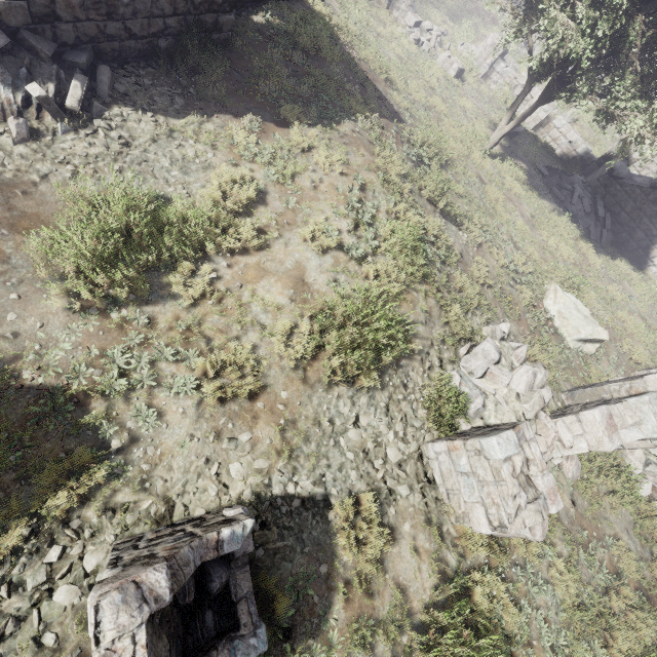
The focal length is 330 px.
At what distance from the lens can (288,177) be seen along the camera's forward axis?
741 cm

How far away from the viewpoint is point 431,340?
6660 millimetres

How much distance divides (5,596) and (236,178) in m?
6.73

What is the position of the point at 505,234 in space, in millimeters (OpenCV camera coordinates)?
(6637, -3521, 12312)

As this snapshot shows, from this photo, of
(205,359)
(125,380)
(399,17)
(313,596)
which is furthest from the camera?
(399,17)

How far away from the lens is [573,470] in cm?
706

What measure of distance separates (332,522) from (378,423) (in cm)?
169

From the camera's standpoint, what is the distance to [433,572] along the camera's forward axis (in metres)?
4.86

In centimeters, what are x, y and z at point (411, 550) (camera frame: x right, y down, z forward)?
(122, 329, 486)

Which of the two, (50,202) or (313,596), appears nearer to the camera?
(313,596)

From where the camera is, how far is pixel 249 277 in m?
5.91

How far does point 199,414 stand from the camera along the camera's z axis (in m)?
4.73

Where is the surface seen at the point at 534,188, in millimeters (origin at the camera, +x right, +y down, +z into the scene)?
(9633, -6558, 15375)

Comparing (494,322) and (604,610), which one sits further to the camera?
(494,322)

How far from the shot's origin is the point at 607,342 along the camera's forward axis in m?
11.6

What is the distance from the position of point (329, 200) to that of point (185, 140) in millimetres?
3392

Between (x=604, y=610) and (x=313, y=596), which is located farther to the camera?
(x=604, y=610)

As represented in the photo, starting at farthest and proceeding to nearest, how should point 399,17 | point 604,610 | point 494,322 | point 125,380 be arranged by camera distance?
point 399,17 → point 494,322 → point 604,610 → point 125,380

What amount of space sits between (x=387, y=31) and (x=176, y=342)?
65.0 ft

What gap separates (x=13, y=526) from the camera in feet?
11.1

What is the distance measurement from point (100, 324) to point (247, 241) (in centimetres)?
277

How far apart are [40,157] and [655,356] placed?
1860 cm

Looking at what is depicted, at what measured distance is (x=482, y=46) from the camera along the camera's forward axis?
20094mm
